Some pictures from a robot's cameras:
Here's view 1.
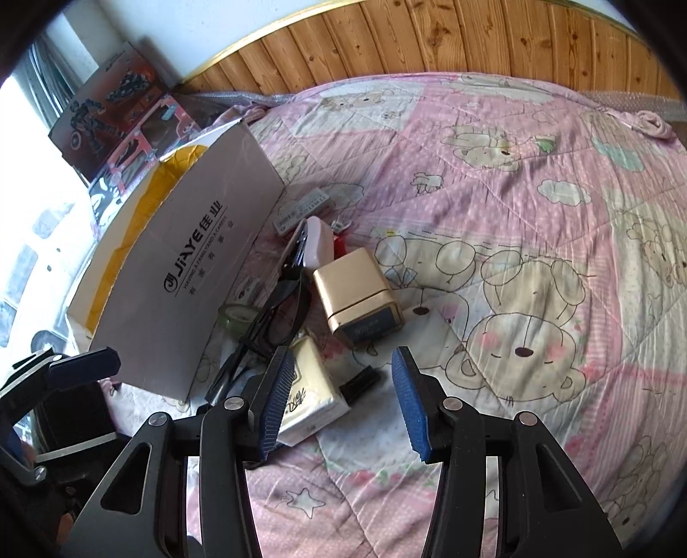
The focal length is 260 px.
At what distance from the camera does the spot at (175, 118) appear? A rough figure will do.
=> About 57 cm.
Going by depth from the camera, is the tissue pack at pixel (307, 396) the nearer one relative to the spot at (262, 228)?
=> Yes.
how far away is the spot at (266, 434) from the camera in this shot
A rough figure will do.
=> About 7 cm.
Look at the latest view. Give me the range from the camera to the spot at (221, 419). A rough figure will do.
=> About 7 cm.
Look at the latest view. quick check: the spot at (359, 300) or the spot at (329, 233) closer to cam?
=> The spot at (359, 300).
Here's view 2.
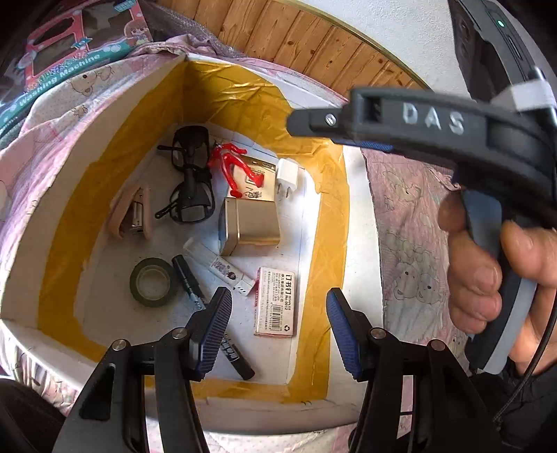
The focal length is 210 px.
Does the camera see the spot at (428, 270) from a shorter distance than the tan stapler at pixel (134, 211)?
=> No.
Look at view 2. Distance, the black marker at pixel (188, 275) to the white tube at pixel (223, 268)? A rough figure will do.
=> About 4 cm.
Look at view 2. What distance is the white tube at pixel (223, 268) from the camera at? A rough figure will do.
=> About 21 cm.
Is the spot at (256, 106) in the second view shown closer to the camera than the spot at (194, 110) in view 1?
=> Yes.
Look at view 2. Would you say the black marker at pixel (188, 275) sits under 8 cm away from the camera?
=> No.
